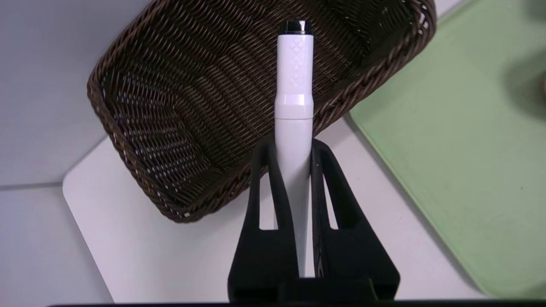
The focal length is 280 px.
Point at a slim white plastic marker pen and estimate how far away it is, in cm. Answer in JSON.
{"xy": [294, 39], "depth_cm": 10.8}
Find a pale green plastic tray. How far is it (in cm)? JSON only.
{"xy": [450, 122], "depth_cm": 28.0}
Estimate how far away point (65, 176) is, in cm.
43.6
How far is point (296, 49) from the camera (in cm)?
10.9
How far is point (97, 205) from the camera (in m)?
0.418
